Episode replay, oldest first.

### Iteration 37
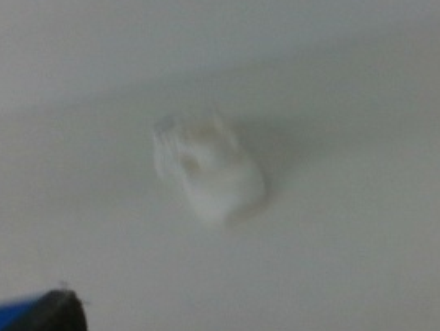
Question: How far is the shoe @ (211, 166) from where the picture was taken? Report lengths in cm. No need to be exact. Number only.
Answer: 46

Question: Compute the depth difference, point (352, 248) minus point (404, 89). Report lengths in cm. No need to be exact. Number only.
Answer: -13

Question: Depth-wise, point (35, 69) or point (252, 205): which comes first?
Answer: point (252, 205)

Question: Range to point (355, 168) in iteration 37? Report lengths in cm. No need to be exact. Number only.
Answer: 46


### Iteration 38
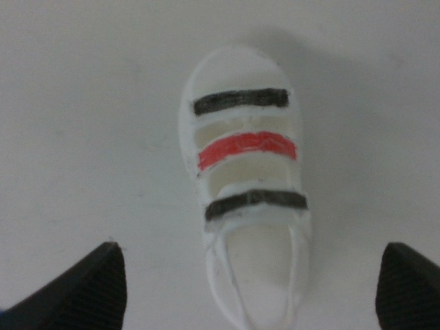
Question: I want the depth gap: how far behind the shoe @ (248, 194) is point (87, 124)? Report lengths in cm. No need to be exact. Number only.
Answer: 3


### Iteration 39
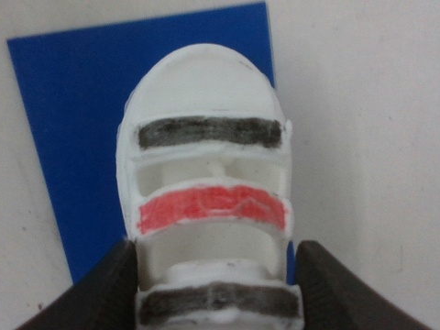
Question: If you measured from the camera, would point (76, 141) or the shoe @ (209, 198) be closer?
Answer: shoe @ (209, 198)

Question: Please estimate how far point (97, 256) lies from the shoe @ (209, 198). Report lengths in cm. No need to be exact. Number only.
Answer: 9

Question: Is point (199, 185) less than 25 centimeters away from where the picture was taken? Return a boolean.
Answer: True

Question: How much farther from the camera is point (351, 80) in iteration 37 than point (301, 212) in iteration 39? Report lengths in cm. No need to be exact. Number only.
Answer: 36

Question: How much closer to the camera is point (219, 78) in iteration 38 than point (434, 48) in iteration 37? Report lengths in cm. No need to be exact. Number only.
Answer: 37

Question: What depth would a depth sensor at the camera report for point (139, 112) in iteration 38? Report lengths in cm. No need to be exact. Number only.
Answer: 20

